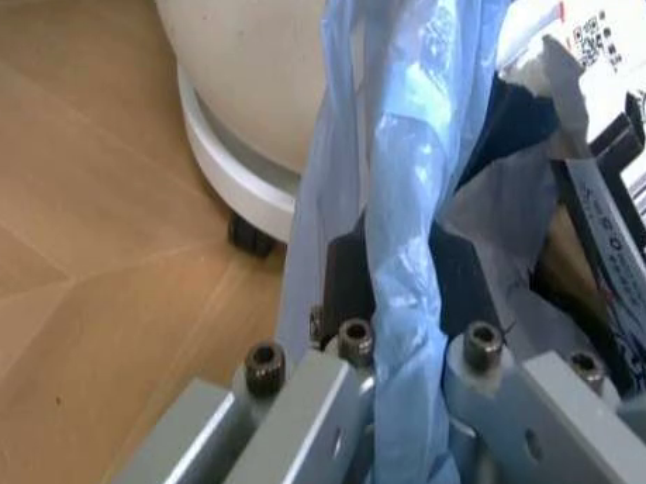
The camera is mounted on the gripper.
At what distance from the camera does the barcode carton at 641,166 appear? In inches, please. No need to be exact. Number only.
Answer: 5
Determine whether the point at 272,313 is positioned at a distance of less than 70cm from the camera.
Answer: Yep
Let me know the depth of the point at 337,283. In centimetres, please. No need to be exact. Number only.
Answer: 11
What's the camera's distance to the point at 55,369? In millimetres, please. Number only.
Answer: 492
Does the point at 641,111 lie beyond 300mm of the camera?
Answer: Nope
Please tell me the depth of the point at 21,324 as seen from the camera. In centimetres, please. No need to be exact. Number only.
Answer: 51
